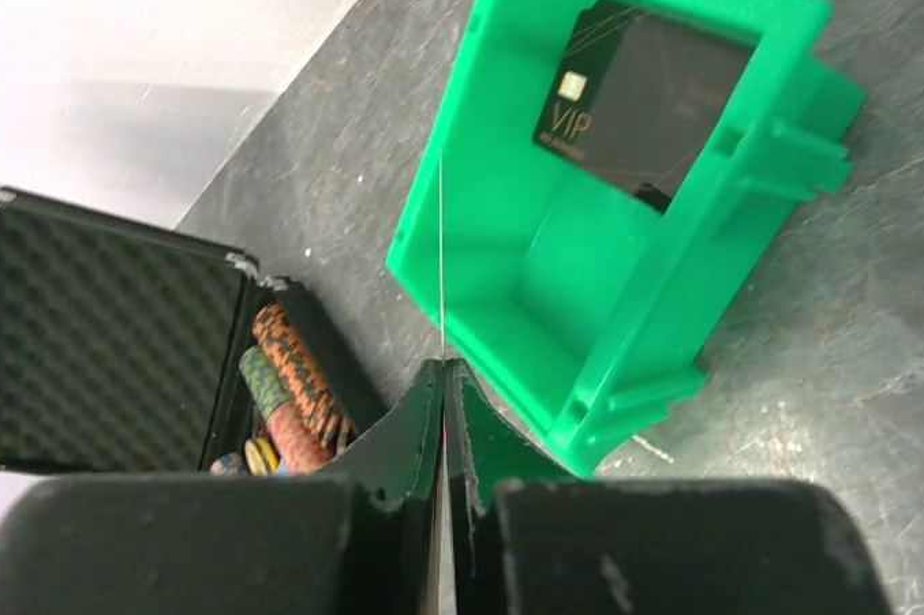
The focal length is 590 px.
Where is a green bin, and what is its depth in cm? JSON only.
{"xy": [612, 342], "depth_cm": 17.5}
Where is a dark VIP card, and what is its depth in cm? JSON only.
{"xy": [646, 97], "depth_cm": 20.6}
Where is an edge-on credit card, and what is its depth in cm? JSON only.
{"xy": [440, 247], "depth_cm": 26.3}
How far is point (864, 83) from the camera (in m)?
0.190
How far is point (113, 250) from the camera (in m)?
0.465
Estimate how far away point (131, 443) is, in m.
0.577
